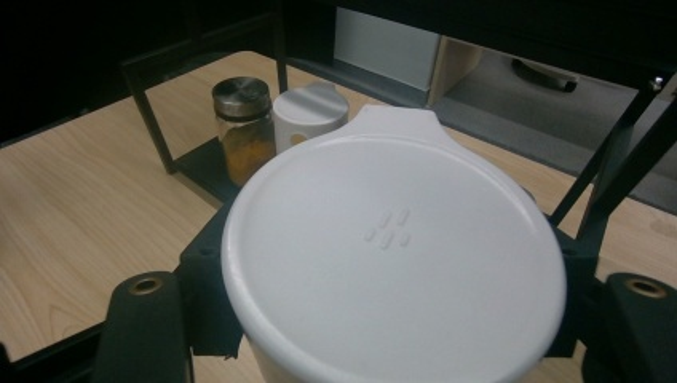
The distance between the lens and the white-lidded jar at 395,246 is 72 mm.
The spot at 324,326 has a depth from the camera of 60 mm.
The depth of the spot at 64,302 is 327 mm.
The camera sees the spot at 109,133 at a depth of 524 mm.
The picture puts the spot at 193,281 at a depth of 74 mm.
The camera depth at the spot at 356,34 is 1714 mm.
